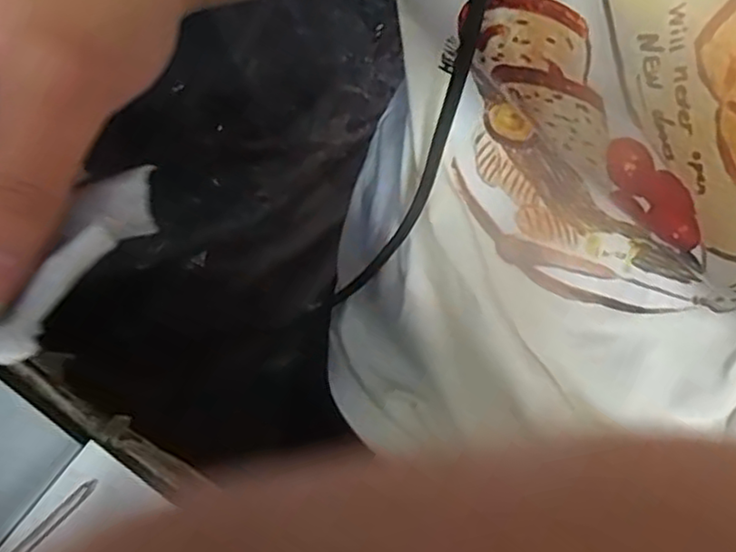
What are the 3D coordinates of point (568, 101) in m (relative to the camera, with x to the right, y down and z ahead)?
(0.063, -0.055, 0.206)

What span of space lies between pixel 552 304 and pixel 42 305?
0.641 feet

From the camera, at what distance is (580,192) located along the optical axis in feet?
0.864

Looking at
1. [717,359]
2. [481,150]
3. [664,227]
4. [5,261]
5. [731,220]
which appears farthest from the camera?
[481,150]

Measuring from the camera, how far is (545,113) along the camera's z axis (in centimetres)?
21.7

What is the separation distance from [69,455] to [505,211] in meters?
0.181

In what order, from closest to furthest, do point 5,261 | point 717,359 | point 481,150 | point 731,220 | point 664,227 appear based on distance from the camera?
point 5,261, point 731,220, point 664,227, point 717,359, point 481,150

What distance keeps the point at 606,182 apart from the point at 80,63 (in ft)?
0.500

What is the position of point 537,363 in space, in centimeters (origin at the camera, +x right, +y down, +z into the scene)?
(7.2, 3.7, 28.1)

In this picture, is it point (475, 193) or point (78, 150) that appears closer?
point (78, 150)

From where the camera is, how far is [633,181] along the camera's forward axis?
0.204m

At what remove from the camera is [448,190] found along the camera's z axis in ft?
0.952

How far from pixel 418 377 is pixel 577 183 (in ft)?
0.390

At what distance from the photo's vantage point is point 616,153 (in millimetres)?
204

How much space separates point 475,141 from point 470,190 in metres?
0.021

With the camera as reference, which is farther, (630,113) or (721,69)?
(630,113)

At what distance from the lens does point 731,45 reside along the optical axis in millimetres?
163

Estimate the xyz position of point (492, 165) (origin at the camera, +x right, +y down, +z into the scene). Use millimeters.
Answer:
(52, -46, 278)

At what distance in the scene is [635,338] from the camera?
268mm

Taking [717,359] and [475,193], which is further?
[475,193]

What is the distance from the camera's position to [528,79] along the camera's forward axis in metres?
0.214

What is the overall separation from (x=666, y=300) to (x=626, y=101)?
97 millimetres

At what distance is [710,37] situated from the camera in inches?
6.54
